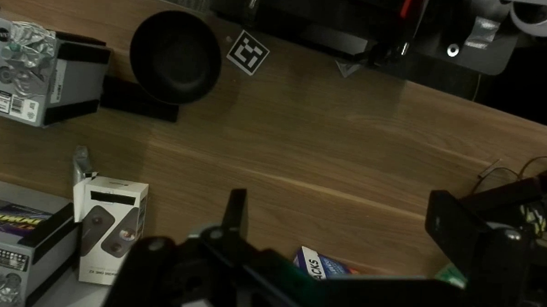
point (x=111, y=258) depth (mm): 730
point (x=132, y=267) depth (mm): 97
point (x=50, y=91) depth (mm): 513
